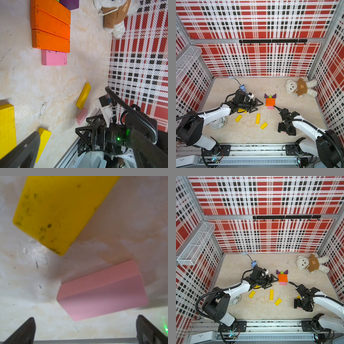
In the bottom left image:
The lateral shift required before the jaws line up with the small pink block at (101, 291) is 0.012 m to the right.
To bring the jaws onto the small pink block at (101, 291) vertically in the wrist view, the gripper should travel 0.036 m up.
